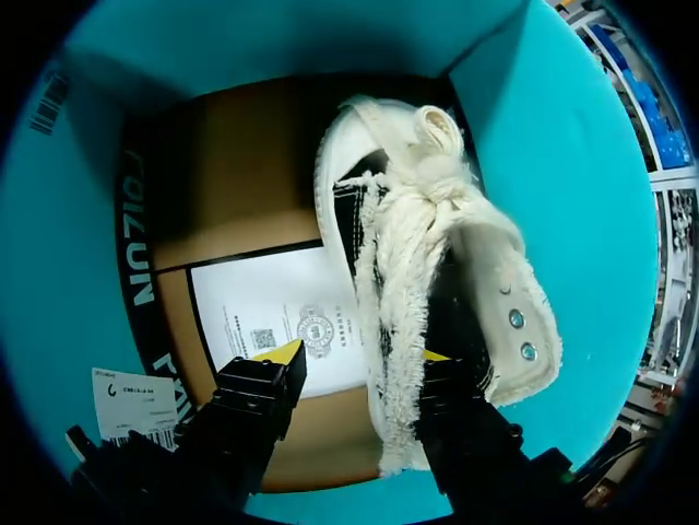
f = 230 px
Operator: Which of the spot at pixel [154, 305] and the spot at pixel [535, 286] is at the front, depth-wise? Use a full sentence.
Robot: In the depth comparison of the spot at pixel [154, 305] and the spot at pixel [535, 286], the closer one is the spot at pixel [535, 286].
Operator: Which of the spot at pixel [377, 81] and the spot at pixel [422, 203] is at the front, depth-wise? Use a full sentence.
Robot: In the depth comparison of the spot at pixel [377, 81] and the spot at pixel [422, 203], the closer one is the spot at pixel [422, 203].
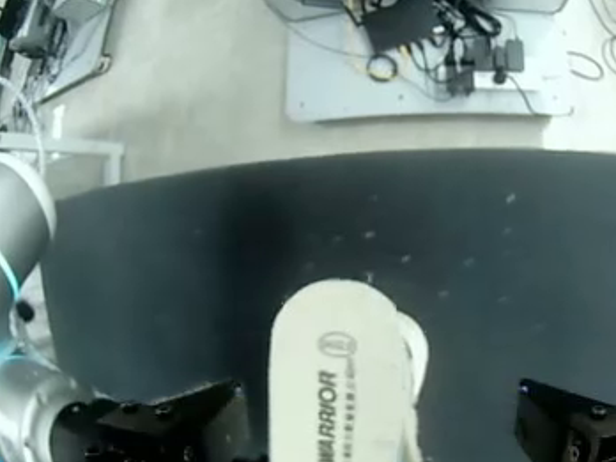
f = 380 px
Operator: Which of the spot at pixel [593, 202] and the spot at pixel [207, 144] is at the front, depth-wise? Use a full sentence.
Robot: In the depth comparison of the spot at pixel [593, 202] and the spot at pixel [207, 144], the closer one is the spot at pixel [593, 202].
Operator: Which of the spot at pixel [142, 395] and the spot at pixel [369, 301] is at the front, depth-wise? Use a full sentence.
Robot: In the depth comparison of the spot at pixel [142, 395] and the spot at pixel [369, 301], the closer one is the spot at pixel [369, 301].
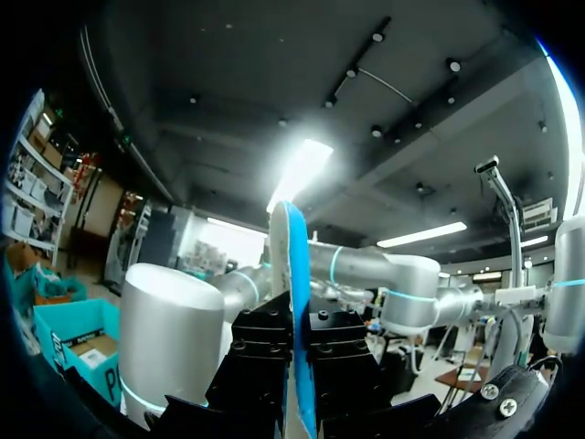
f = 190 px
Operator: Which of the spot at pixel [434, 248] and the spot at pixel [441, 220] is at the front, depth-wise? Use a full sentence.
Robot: In the depth comparison of the spot at pixel [434, 248] and the spot at pixel [441, 220], the closer one is the spot at pixel [441, 220].
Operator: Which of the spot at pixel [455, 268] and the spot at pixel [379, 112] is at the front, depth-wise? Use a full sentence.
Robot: In the depth comparison of the spot at pixel [455, 268] and the spot at pixel [379, 112], the closer one is the spot at pixel [379, 112].
